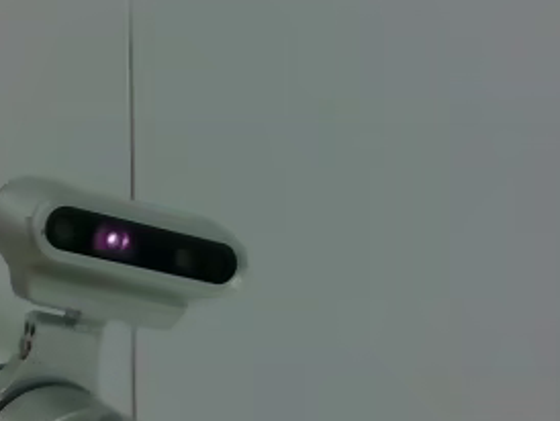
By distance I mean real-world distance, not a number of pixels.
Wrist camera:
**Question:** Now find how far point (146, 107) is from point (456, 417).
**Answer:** Approximately 312 mm.

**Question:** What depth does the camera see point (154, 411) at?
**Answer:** Approximately 822 mm.

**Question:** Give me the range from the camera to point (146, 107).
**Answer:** Approximately 800 mm.

